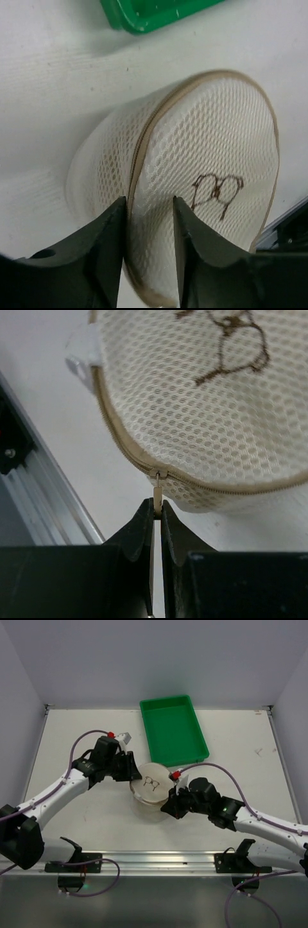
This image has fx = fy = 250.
- Euclidean distance, fingertips → the bag at (215, 148)? Measure in cm.
= 5.1
